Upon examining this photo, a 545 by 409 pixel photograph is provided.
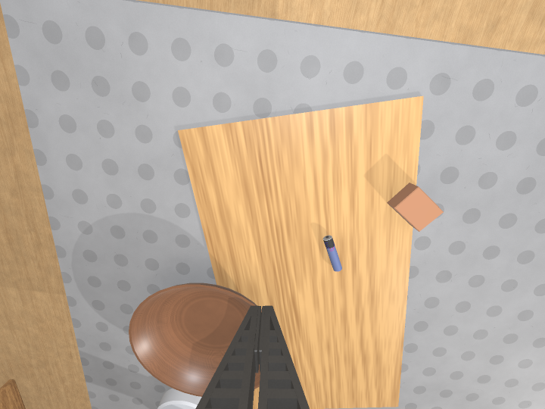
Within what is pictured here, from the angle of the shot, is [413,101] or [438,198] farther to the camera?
[438,198]

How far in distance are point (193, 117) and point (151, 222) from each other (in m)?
0.133

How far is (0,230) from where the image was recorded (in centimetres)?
137.5

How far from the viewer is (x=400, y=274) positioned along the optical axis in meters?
0.269

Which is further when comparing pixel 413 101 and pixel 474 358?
pixel 474 358

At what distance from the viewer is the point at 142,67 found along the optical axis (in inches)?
8.31

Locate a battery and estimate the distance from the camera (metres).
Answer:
[332, 253], 0.252 metres

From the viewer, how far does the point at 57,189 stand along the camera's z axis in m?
0.257

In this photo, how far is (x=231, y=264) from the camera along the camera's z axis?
0.276m

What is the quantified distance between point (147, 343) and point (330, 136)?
33.8 centimetres

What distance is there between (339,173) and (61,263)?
0.366m

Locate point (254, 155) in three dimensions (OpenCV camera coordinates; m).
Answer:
(-0.018, -0.051, 0.231)

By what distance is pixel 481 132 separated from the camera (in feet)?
0.709

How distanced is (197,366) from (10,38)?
0.421 metres

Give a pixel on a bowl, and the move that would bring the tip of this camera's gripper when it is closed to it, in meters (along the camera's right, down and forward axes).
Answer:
(187, 333), offset (-0.113, 0.112, 0.174)

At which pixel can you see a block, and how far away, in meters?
(415, 207), 0.222 meters

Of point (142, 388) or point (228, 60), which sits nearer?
point (228, 60)

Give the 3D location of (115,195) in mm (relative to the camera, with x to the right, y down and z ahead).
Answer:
(-180, -10, 256)

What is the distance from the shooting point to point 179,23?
0.198 metres

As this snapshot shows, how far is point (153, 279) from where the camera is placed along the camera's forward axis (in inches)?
11.51
